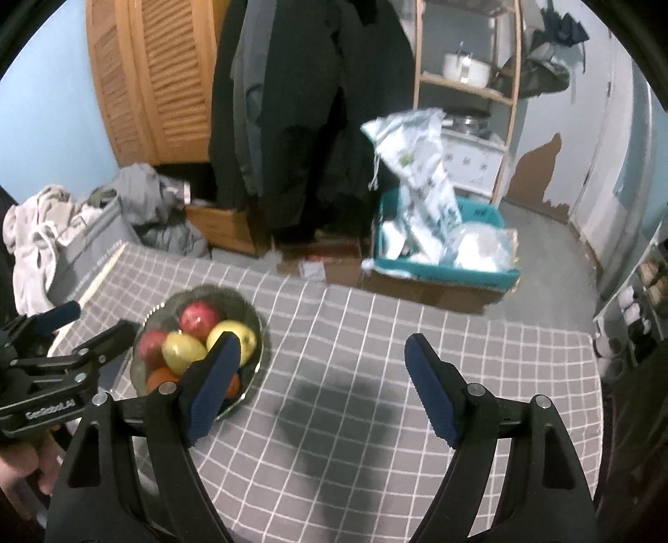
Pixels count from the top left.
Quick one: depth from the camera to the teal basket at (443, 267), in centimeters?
about 49.2 centimeters

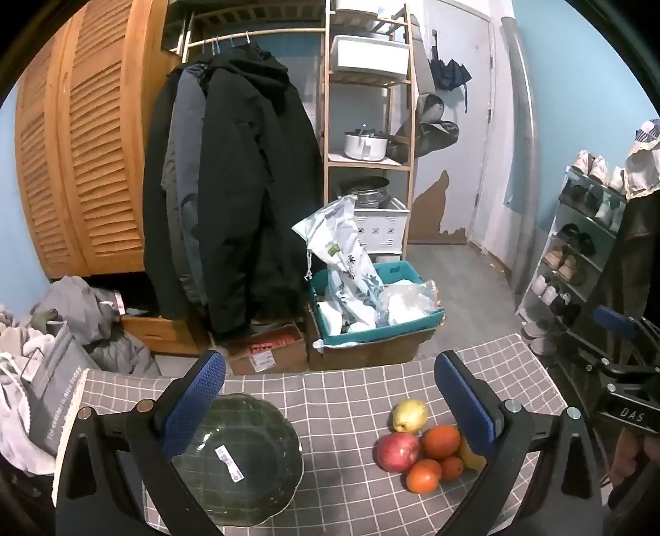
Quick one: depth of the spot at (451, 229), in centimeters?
about 178.8 centimeters

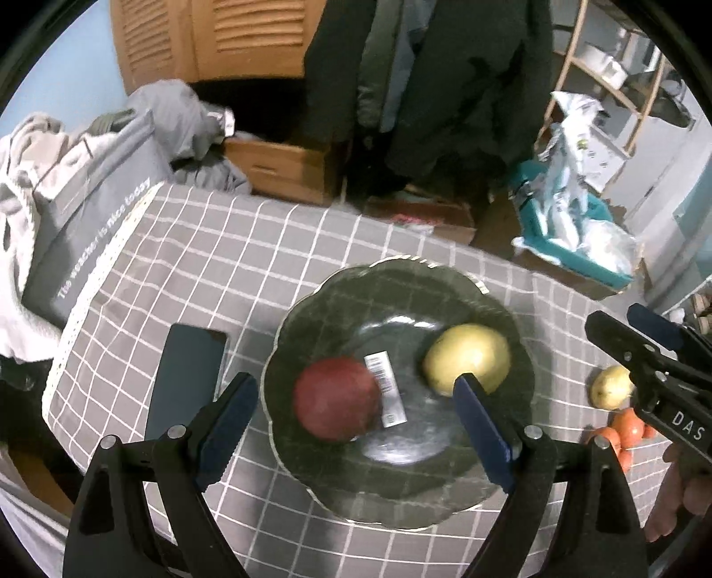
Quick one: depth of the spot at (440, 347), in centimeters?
about 22.4 centimeters

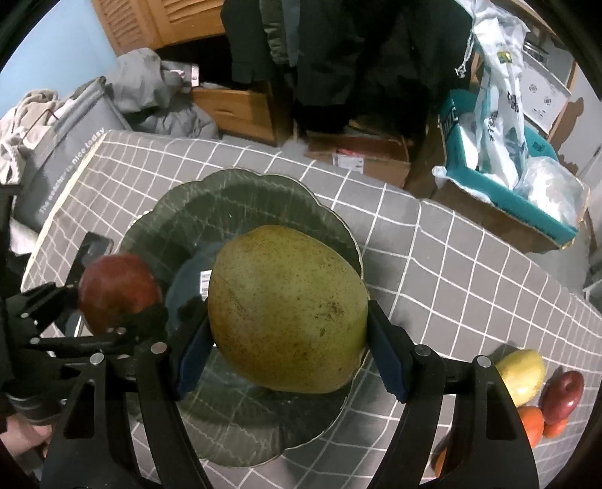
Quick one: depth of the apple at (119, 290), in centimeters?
about 12.8 centimeters

